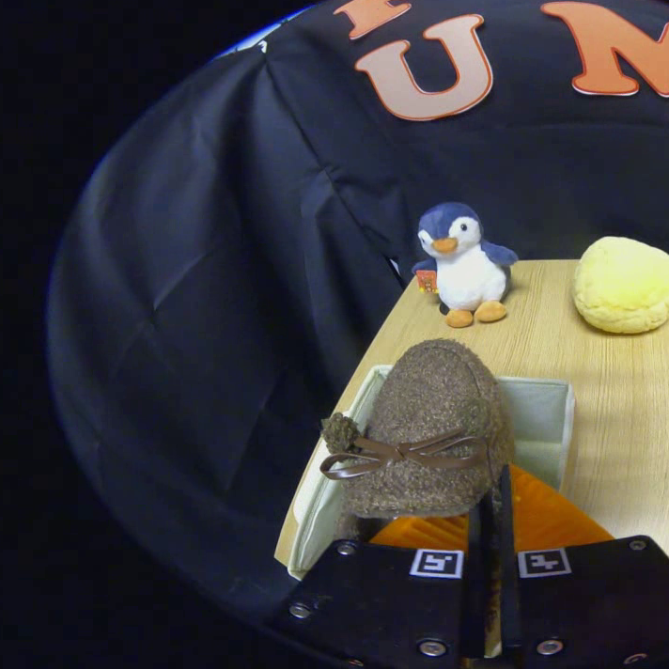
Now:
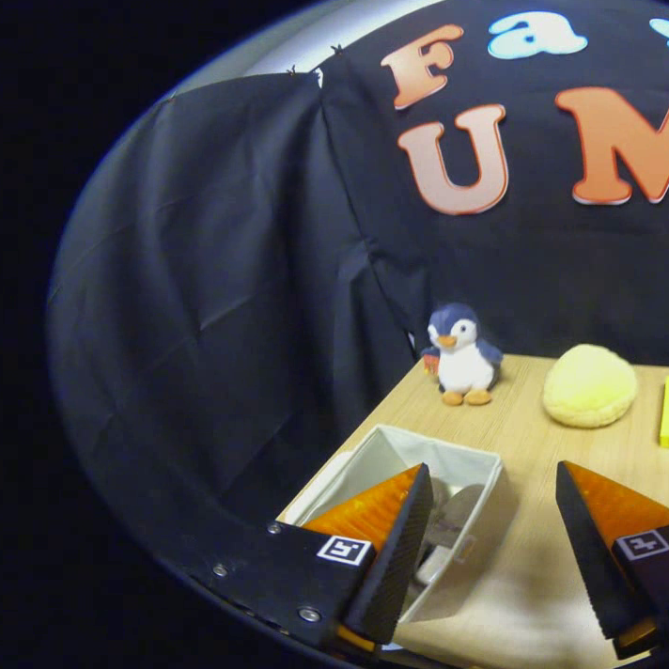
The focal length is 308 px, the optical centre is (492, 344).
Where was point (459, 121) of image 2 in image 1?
[428, 33]
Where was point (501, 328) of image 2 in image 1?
[496, 235]
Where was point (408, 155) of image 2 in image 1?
[368, 76]
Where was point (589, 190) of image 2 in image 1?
[591, 83]
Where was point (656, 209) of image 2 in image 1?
[667, 104]
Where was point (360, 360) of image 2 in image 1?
[341, 299]
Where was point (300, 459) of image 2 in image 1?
[298, 429]
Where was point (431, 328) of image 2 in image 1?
[423, 234]
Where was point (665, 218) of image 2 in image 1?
out of view
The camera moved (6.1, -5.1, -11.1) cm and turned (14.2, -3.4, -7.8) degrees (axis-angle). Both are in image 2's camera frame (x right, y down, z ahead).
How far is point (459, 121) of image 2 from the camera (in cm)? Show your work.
Match in image 1: (428, 33)
Lens distortion: too large to triangulate
Depth ≈ 52.8 cm
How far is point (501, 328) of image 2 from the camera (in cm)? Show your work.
Match in image 1: (496, 235)
Lens distortion: too large to triangulate
Depth ≈ 88.0 cm
